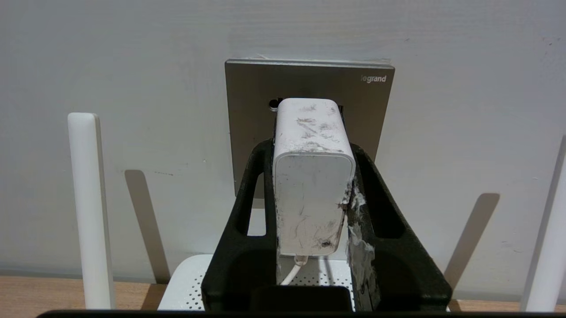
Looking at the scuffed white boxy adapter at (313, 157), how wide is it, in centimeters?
3.0 cm

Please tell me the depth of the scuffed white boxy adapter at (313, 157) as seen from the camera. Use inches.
4.1 in

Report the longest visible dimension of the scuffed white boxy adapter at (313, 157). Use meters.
0.071 m

